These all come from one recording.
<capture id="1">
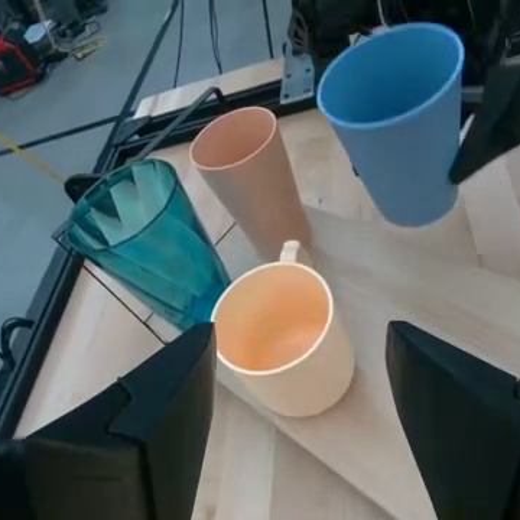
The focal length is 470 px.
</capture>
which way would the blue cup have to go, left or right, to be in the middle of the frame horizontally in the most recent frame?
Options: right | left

right

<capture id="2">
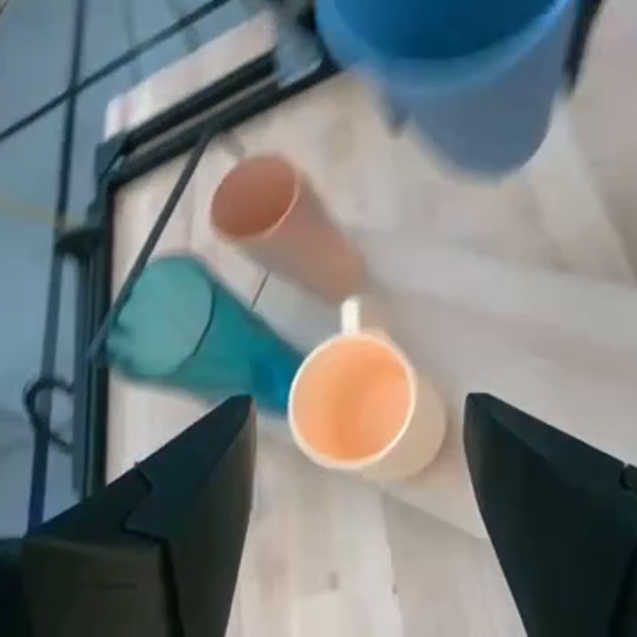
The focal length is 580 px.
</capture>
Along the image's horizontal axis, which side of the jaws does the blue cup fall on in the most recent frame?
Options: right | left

right

